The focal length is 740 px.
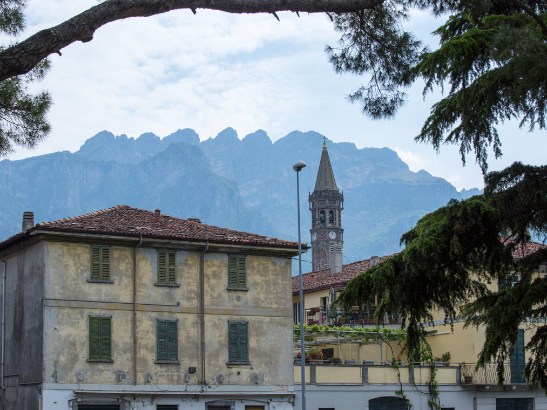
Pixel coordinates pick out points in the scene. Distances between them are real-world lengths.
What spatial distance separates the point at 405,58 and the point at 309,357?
759 inches

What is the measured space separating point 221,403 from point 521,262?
16171 millimetres

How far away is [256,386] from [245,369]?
29.2 inches

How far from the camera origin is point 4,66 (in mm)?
7960

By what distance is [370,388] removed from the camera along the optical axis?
98.0ft

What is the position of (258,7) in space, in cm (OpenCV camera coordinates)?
(-20, -264, 993)

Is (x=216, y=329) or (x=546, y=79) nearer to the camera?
(x=546, y=79)

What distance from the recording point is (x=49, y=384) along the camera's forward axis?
78.7ft

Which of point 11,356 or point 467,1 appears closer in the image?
point 467,1

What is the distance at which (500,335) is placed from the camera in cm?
1271

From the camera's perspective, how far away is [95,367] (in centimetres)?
2500

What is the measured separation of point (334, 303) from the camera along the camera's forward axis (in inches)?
531

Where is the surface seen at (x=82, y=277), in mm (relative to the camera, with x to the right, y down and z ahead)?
(-6584, 2502, 25642)

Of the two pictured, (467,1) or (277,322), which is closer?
(467,1)

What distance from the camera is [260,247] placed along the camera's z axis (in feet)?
94.1

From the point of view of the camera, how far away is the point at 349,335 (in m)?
31.4

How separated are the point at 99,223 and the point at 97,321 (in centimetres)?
362

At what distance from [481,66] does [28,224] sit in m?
23.1

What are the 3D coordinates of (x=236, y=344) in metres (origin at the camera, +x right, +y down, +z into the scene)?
(-1.37, 5.21, 27.77)

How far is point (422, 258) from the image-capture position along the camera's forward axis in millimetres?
12377

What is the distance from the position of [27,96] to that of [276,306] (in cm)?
1832
